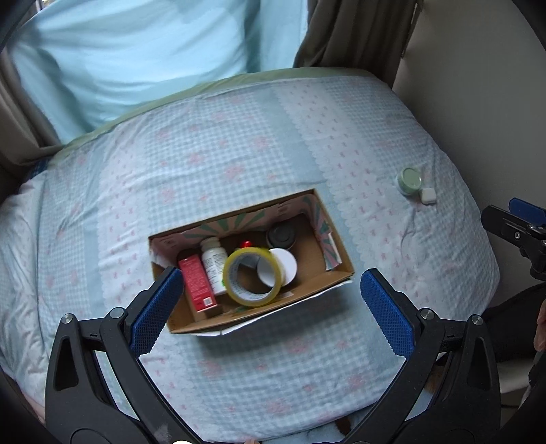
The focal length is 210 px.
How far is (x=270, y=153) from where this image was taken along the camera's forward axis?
509mm

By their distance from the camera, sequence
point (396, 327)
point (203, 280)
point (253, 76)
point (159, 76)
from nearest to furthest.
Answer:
point (396, 327) → point (203, 280) → point (253, 76) → point (159, 76)

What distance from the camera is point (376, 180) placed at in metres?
0.493

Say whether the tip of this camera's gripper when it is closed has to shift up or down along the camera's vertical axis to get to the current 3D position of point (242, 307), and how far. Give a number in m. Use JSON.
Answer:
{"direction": "down", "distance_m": 0.136}

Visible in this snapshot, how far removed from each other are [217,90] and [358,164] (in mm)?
506

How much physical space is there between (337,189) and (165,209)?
40.6cm

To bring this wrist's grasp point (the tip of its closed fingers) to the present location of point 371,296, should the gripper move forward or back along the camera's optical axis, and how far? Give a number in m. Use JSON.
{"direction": "back", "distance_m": 0.037}

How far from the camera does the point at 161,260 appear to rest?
33.3cm

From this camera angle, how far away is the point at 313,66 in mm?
725

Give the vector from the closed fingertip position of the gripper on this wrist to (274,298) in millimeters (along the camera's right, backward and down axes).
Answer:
(4, -197, 112)

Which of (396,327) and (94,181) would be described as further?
(94,181)

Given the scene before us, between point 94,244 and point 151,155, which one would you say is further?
point 151,155

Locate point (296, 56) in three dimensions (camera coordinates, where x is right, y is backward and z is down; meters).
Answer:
(0.100, -0.713, -0.644)

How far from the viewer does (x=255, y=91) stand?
0.605m

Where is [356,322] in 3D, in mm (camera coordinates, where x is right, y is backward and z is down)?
(171, -360, 230)

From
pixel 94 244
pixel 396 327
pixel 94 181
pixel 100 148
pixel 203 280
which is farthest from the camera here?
pixel 100 148

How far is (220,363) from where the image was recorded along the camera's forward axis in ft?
1.051

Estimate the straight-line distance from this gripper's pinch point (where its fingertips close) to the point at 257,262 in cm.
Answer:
25.3

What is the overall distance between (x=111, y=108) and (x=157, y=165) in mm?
648

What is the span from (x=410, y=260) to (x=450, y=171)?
38.0 centimetres

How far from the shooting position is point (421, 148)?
544 millimetres

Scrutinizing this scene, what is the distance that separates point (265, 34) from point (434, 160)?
843 mm

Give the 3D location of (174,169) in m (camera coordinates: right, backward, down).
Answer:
(-0.250, -0.488, -0.102)

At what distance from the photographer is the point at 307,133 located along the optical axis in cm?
53.9

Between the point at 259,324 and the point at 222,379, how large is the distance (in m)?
0.150

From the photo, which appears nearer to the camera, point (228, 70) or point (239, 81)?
point (239, 81)

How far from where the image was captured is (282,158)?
0.503 metres
